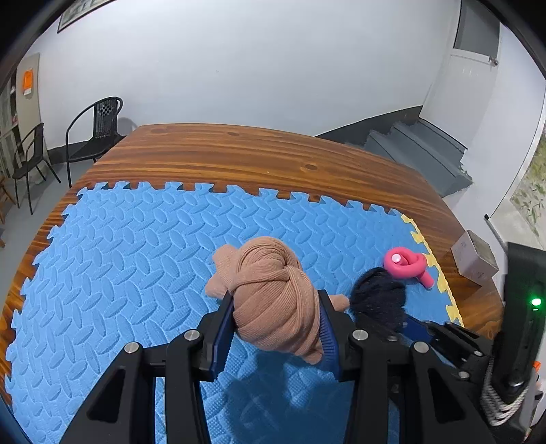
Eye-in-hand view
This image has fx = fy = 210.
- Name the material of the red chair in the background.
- The chair is black, not red.
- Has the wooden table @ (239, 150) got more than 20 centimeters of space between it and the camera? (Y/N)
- Y
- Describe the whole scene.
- A black gripper reaches over a wooden table covered with a textured interlocking mat, close to a bundled tan fabric item. A dark rounded object and a curled pink item lie to the right. Dark chairs, a pale wall and grey steps are visible behind the table.
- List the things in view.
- There is a wooden table, a foam mat, a tan fabric bundle, a dark rounded object, a pink curled item, a small grey box-like object, chairs, steps and a black gripper.
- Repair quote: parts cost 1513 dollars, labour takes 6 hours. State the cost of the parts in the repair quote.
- The parts cost 1513 dollars.
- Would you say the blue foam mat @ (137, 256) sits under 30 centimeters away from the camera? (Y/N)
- Y
